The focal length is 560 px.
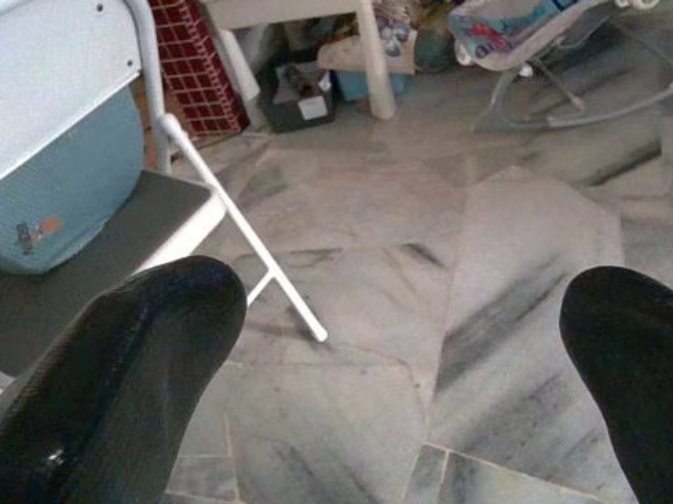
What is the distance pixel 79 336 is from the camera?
6.8 centimetres

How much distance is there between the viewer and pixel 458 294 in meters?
1.068

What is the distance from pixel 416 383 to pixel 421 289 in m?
0.209

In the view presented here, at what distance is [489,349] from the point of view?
0.964 meters

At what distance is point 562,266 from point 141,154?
0.762 meters

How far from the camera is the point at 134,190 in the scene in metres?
0.870

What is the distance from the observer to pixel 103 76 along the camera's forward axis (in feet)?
2.216

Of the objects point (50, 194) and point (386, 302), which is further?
point (386, 302)

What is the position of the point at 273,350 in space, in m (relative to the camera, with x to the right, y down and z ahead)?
(-0.122, 0.191, 1.090)

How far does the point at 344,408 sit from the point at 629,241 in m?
0.621

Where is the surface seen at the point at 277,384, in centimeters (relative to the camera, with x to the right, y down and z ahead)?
(-10.8, 24.3, 103.1)

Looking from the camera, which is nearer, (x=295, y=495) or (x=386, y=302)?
(x=295, y=495)

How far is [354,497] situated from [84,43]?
70.9cm

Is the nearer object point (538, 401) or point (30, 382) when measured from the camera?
point (30, 382)

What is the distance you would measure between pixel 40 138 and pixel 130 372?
0.664 m

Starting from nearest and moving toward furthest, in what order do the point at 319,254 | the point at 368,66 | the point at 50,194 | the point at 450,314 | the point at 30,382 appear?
the point at 30,382
the point at 50,194
the point at 450,314
the point at 319,254
the point at 368,66

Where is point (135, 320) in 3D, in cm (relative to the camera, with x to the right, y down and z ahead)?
(-2.5, 0.9, 7.1)

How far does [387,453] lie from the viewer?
0.884m

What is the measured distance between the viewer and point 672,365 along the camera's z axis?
0.070m

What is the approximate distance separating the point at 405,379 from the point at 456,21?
97.7 cm

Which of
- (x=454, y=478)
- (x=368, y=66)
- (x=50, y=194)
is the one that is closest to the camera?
(x=50, y=194)

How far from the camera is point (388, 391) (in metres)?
0.959

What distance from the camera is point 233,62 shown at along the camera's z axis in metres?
1.596
